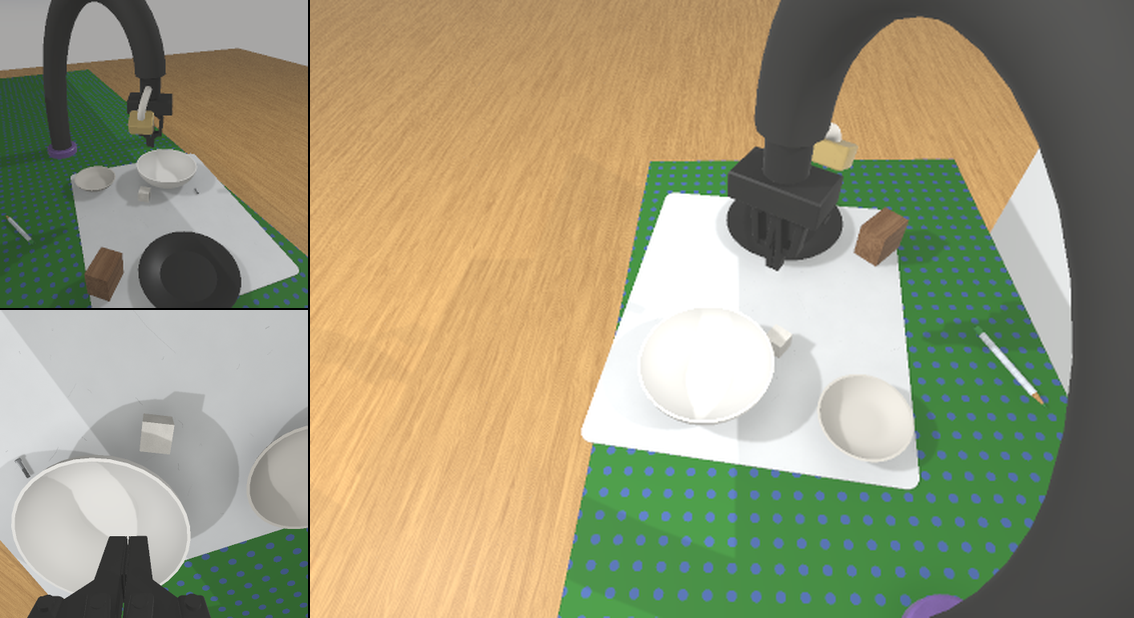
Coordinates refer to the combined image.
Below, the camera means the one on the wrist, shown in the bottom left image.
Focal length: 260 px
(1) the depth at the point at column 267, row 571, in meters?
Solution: The camera sees the point at column 267, row 571 at a depth of 0.329 meters.
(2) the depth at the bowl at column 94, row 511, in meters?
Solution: The camera sees the bowl at column 94, row 511 at a depth of 0.283 meters.
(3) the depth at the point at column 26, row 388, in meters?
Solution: The camera sees the point at column 26, row 388 at a depth of 0.231 meters.
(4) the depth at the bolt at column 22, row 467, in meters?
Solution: The camera sees the bolt at column 22, row 467 at a depth of 0.259 meters.
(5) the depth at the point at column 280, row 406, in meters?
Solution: The camera sees the point at column 280, row 406 at a depth of 0.240 meters.
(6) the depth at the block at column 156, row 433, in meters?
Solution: The camera sees the block at column 156, row 433 at a depth of 0.222 meters.
